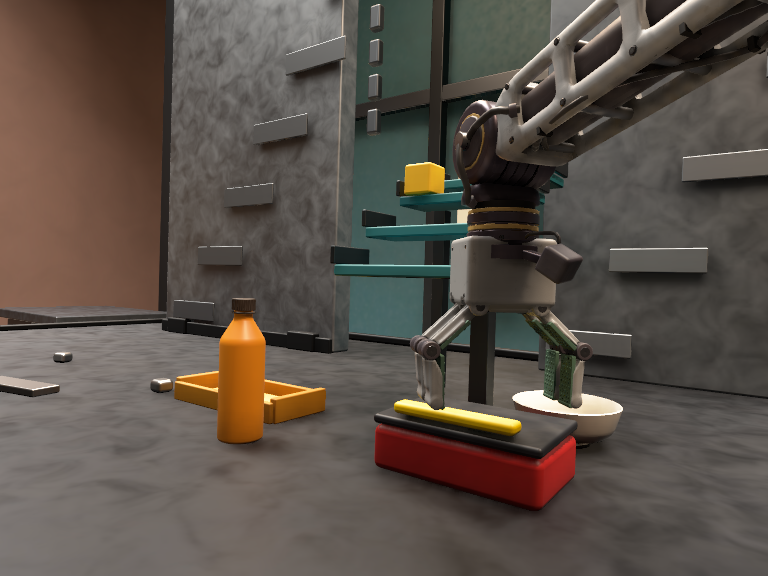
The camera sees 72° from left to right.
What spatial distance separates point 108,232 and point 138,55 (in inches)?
75.04

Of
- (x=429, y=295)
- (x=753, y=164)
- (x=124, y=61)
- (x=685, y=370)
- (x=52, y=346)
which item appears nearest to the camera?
(x=753, y=164)

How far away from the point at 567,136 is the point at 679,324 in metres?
0.812

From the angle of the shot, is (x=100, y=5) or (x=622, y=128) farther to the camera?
(x=100, y=5)

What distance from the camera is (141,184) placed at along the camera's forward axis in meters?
5.606

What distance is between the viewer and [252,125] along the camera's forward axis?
158.5 cm

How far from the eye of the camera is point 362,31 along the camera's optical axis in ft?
16.466

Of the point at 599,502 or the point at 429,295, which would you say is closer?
the point at 599,502

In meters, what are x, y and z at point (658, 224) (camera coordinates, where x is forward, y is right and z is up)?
(1.074, 0.561, 0.130)

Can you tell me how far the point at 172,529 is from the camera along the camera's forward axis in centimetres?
40.5

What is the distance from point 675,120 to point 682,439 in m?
0.678

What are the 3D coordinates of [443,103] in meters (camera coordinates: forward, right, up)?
(4.364, 0.494, 1.532)

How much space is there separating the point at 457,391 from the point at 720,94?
76.4 centimetres

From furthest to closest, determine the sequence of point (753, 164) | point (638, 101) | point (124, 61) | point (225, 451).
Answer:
1. point (124, 61)
2. point (753, 164)
3. point (225, 451)
4. point (638, 101)

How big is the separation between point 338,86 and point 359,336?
2.478 ft

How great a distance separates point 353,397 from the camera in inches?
34.63

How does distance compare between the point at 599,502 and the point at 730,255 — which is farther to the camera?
the point at 730,255

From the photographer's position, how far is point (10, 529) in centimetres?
39.7

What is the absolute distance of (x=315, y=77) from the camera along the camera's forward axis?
1.435m

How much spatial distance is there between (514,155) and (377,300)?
4485mm

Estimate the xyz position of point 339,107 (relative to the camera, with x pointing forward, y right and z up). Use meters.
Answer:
(1.386, -0.117, 0.476)

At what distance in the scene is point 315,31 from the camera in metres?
1.436

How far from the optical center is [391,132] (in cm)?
481.3
